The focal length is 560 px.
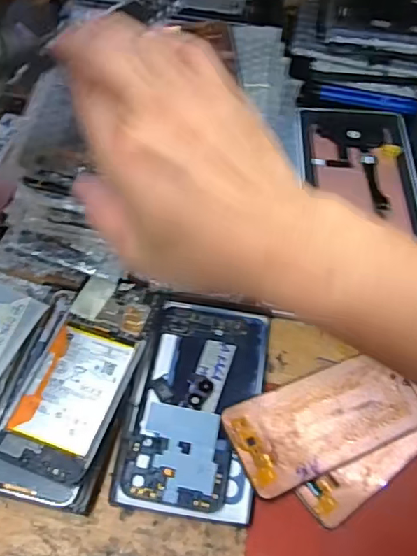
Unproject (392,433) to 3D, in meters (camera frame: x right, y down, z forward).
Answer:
(0.138, 0.117, 0.417)

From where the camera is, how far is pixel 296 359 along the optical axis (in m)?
0.46

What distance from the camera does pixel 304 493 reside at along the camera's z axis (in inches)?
15.56

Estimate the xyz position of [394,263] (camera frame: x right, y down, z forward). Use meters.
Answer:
(0.079, -0.006, 0.239)

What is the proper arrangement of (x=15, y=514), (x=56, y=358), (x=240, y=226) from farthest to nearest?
(x=56, y=358) > (x=15, y=514) > (x=240, y=226)

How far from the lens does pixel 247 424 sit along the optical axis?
407 millimetres

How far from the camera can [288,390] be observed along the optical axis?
427 mm

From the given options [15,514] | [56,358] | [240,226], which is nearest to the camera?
[240,226]

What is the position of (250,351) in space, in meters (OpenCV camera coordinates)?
(0.035, 0.060, 0.454)

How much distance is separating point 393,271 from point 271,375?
232 millimetres

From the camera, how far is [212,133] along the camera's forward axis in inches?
9.92

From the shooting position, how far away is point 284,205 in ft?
0.82

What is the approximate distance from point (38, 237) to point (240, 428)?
8.59 inches

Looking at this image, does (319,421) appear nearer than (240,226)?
No

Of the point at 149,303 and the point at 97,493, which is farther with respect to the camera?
the point at 149,303

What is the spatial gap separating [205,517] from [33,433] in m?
0.14

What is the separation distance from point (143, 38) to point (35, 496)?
11.75 inches

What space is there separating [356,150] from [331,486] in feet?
0.93

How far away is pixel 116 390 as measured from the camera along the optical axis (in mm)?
413

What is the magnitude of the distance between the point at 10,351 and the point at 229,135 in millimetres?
266

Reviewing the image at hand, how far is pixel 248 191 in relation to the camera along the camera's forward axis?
25.0cm

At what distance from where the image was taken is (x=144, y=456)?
0.41 m

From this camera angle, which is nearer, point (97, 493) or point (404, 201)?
point (97, 493)
